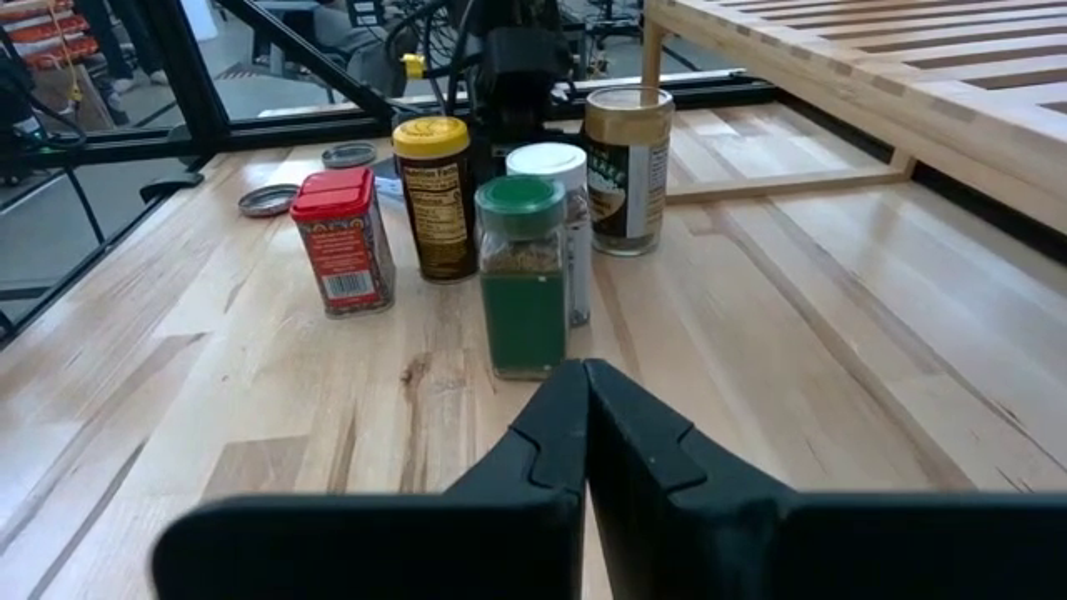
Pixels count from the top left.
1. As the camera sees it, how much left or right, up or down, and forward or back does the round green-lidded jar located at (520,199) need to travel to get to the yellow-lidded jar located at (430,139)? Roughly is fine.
57mm to the left; 50mm up; 69mm forward
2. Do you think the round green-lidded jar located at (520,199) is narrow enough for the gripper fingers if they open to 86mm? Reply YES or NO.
YES
